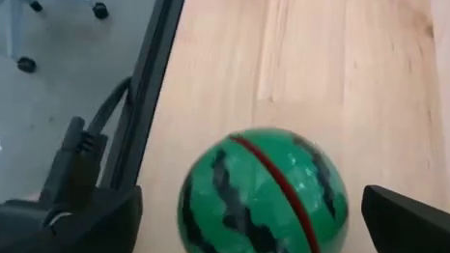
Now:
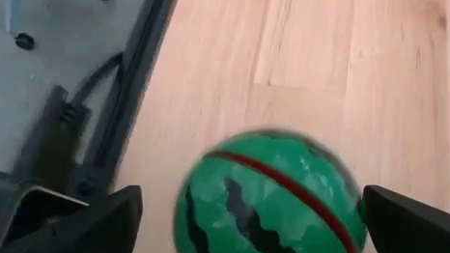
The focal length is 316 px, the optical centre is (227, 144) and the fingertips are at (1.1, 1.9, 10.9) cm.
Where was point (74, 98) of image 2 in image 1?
[91, 127]
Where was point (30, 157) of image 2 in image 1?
[55, 186]
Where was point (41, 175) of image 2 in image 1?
[65, 200]
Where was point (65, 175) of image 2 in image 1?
[87, 199]
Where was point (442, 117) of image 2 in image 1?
[436, 121]
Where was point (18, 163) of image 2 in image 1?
[44, 192]
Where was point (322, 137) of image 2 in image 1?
[324, 148]
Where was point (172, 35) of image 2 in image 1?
[176, 57]
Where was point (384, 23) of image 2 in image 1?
[375, 36]
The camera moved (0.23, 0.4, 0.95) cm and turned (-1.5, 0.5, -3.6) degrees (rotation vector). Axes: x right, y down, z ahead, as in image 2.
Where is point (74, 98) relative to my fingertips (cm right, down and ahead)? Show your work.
In image 1: (91, 127)
Lens distortion: small
Corrected for the turn = (91, 127) rotated by (1.5, -0.5, 3.6) degrees = (89, 110)
Disparity in x = 89 - 74 = 15 px
Pixels from centre = 89 - 227 = -138 px
Depth = (focal length · move right - pixels from centre · move ahead) / disparity = (316 · 0.23 - (-138) · 0.95) / 15 = (72.68 - (-131.1)) / 15 = 203.78 / 15 = 13.6 cm
Right of the camera = (x - centre x) · depth / focal length = (74 - 227) · 13.6 / 316 = -6.6 cm
Down from the camera = (y - centre y) · depth / focal length = (98 - 144) · 13.6 / 316 = -2.0 cm
From the fingertips = (right, down, depth) - fingertips = (-6.6, -2.0, 13.6) - (1.1, 1.9, 10.9) = (-7.7, -3.9, 2.7) cm
If I closed now, would that point be between the fingertips? no
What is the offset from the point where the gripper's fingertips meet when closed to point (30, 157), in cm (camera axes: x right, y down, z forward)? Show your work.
In image 1: (55, 186)
Lens distortion: small
Corrected for the turn = (55, 186) rotated by (1.5, -0.5, 3.6) degrees = (50, 167)
Disparity in x = 50 - 30 = 20 px
Pixels from centre = 50 - 227 = -177 px
Depth = (focal length · move right - pixels from centre · move ahead) / disparity = (316 · 0.23 - (-177) · 0.95) / 20 = (72.68 - (-168.15)) / 20 = 240.83 / 20 = 12.0 cm
Right of the camera = (x - centre x) · depth / focal length = (30 - 227) · 12.0 / 316 = -7.5 cm
Down from the camera = (y - centre y) · depth / focal length = (157 - 144) · 12.0 / 316 = 0.5 cm
From the fingertips = (right, down, depth) - fingertips = (-7.5, 0.5, 12.0) - (1.1, 1.9, 10.9) = (-8.6, -1.4, 1.1) cm
If I closed now, would that point be between the fingertips? no
